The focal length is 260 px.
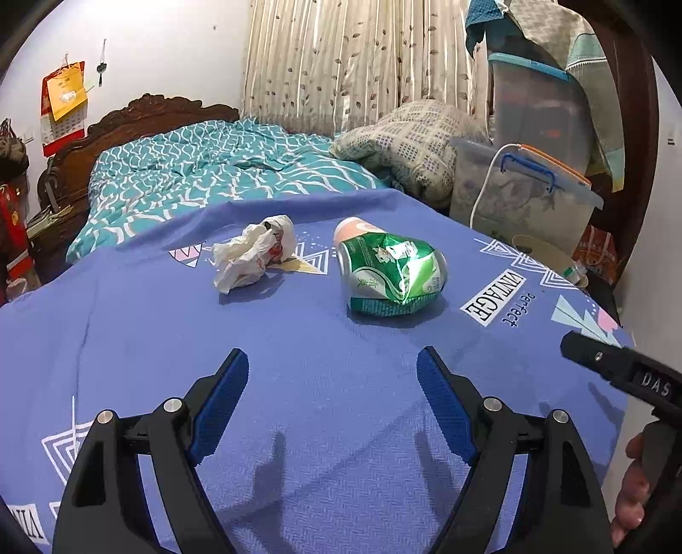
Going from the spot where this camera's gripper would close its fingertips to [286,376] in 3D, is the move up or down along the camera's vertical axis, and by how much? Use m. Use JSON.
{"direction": "down", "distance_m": 0.033}

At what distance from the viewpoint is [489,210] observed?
0.605m

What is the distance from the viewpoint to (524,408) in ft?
0.503

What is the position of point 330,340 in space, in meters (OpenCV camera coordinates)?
(-0.003, 0.046, 0.219)

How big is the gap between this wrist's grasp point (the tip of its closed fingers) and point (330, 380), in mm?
64

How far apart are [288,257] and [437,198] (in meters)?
0.595

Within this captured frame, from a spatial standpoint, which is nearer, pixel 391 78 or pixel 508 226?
pixel 508 226

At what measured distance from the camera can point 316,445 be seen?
5.52 inches

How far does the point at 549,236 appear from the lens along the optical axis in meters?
0.508

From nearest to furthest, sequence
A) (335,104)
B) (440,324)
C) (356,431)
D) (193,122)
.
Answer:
1. (356,431)
2. (440,324)
3. (335,104)
4. (193,122)

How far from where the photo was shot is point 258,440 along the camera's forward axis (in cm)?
13.9

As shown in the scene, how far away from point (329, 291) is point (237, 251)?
10.6cm

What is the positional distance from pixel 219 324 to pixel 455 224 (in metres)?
0.486

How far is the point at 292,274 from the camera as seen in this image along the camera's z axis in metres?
0.310

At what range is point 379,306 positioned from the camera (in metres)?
0.226

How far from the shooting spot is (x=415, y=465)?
0.128 meters

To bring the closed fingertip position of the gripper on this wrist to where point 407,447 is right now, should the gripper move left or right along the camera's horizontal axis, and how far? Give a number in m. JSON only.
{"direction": "right", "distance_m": 0.047}

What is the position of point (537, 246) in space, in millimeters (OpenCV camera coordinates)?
(516, -100, 513)

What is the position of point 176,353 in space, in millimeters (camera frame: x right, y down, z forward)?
(-138, 59, 194)

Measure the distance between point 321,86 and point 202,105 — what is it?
42.64 inches

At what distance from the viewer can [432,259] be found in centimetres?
23.9

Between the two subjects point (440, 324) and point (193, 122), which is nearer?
point (440, 324)

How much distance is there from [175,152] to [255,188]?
1.182 metres

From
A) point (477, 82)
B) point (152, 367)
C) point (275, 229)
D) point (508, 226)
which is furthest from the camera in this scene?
point (477, 82)

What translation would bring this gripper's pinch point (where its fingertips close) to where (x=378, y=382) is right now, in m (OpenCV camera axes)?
(0.033, 0.036, 0.053)

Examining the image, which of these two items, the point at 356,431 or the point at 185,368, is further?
the point at 185,368

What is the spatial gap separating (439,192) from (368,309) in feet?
2.041
